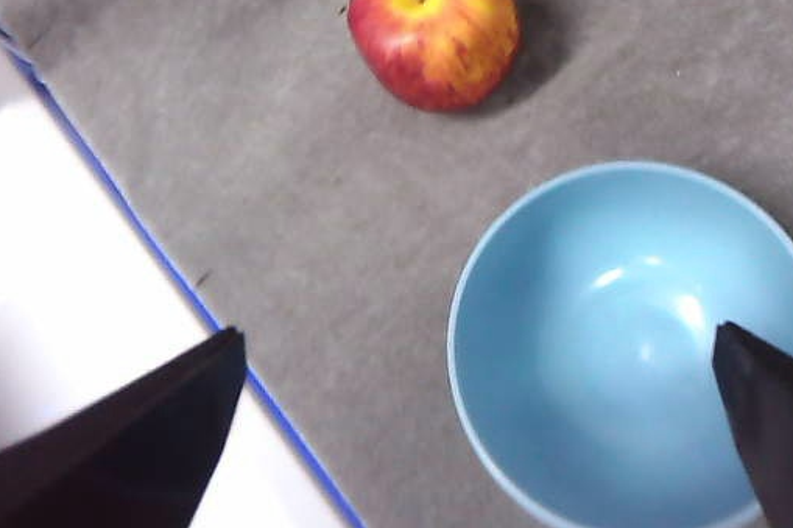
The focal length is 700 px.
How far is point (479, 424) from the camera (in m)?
0.231
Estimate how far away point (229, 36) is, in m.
0.405
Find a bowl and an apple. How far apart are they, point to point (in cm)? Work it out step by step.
Bowl: pixel (639, 343), depth ~ 27.7 cm
Apple: pixel (432, 24), depth ~ 29.6 cm
Gap in the image plane ~ 15.4 cm
Depth gap = 29.6 - 27.7 = 1.9 cm
Straight-line distance = sqrt(gap in the image plane**2 + depth gap**2) = sqrt(15.4**2 + 1.9**2) = 15.5 cm
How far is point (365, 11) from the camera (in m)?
0.307
